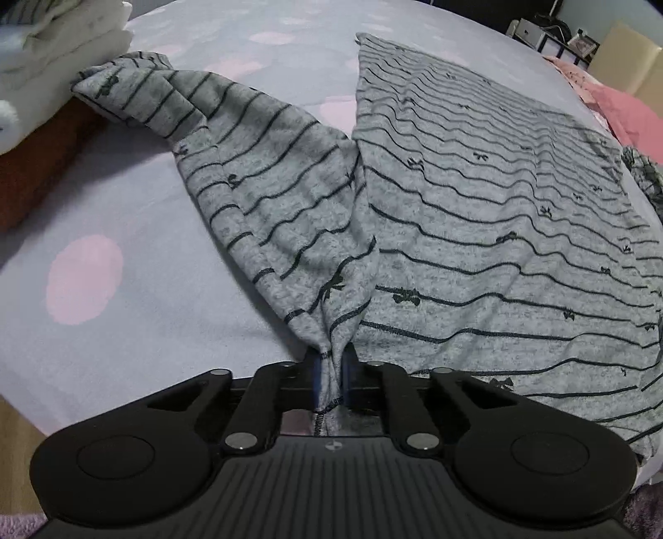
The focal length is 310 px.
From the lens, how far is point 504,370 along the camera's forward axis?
17.1cm

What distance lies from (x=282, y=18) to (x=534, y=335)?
0.720 meters

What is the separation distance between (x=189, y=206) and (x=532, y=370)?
280mm

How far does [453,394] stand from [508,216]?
22.2cm

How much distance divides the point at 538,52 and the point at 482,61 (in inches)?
47.31

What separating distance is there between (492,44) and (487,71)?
0.464 m

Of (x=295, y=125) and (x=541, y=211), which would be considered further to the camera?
(x=541, y=211)

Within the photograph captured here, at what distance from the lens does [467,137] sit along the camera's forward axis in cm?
30.6

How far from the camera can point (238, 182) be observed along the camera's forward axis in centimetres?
20.9

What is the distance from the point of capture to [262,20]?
47.3 cm

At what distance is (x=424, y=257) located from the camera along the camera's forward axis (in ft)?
0.684

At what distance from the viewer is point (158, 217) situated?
213 millimetres

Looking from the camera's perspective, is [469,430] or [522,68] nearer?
[469,430]

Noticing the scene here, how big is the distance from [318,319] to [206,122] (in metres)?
0.190

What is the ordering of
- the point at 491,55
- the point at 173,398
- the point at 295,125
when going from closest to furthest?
the point at 173,398 → the point at 295,125 → the point at 491,55

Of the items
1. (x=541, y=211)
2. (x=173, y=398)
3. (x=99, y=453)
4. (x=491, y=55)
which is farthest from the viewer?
(x=491, y=55)

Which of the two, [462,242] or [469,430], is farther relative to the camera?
[462,242]

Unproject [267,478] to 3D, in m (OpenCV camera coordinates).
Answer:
(-0.013, 0.039, 0.050)

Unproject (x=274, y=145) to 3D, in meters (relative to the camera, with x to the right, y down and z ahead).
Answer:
(-0.046, -0.100, 0.217)

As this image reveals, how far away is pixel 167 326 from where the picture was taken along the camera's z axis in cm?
17.7

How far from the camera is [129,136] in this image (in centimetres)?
25.1

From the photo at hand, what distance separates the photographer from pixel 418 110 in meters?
0.313

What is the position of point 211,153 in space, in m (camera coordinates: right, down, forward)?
(-0.097, -0.097, 0.214)
